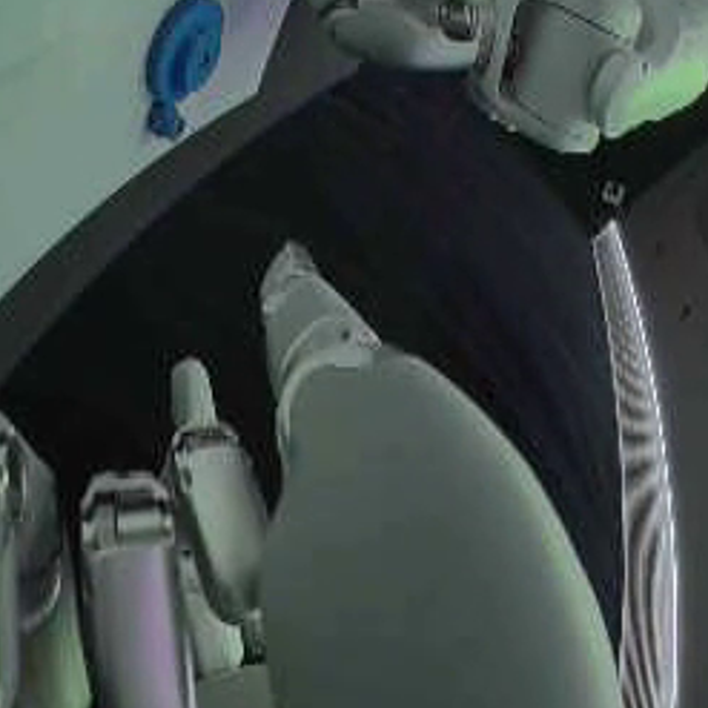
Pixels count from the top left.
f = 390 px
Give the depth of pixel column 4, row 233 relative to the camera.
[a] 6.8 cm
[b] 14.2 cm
b

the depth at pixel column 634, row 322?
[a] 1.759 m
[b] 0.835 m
a

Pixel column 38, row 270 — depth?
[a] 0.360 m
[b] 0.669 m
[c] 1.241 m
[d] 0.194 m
d

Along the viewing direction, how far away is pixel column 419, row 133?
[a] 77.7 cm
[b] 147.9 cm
b

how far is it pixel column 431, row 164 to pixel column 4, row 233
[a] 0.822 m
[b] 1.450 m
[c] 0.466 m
b

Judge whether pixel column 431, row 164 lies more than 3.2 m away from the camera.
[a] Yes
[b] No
b

